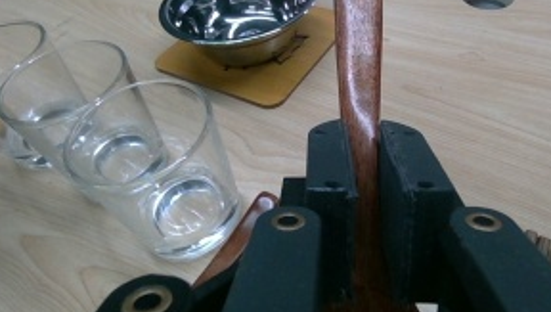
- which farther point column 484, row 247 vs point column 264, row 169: point column 264, row 169
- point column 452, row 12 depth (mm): 367
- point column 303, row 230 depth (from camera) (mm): 71
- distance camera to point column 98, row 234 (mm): 284
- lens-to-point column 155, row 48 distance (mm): 410
